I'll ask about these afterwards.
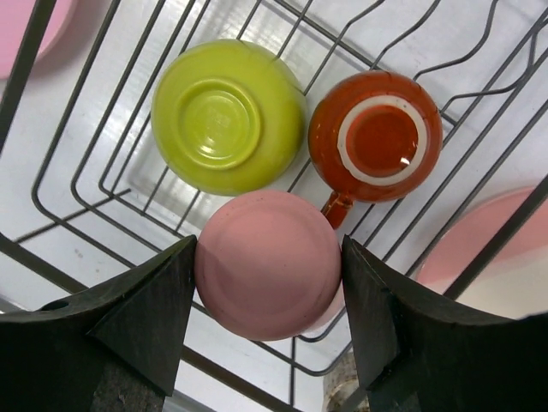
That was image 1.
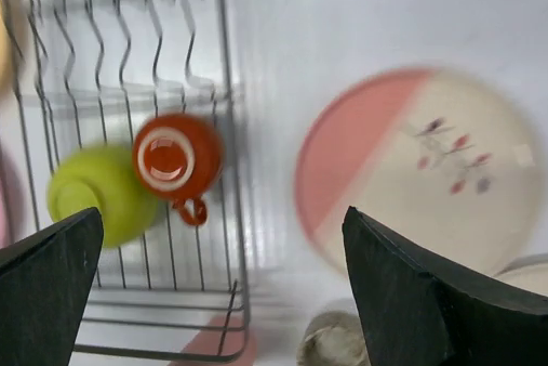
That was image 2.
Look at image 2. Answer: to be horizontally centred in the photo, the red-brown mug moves right.
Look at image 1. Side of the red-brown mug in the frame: right.
